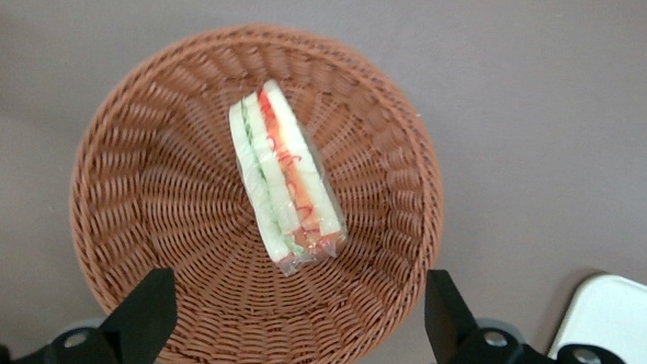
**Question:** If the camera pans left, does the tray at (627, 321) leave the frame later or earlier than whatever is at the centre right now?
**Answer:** earlier

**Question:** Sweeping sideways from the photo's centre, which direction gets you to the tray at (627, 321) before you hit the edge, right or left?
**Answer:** right

